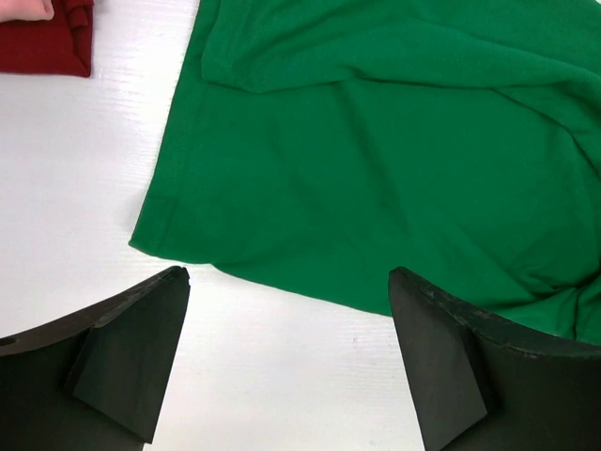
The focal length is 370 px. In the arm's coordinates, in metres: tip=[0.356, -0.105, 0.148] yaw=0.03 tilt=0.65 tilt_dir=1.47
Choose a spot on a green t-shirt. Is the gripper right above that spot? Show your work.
Green t-shirt: pixel (351, 140)
Going straight down, the gripper lands at: (278, 210)
Error right in the picture: about 0.054 m
Error up in the picture: about 0.050 m
Picture right, in the arm's axes = (cos(yaw), sin(yaw)) = (cos(0.03), sin(0.03)) = (1.000, 0.030)
Picture up, in the arm's axes = (-sin(yaw), cos(yaw)) = (-0.030, 1.000)
Move = error right * picture right + error up * picture up = 0.054 * (1.000, 0.030) + 0.050 * (-0.030, 1.000) = (0.052, 0.052) m
New position = tip + move = (0.356, -0.105) + (0.052, 0.052) = (0.408, -0.053) m
Distance to move = sqrt(0.052^2 + 0.052^2) = 0.074 m
Lined up (within 0.02 m)? 0.074 >= 0.02, so no
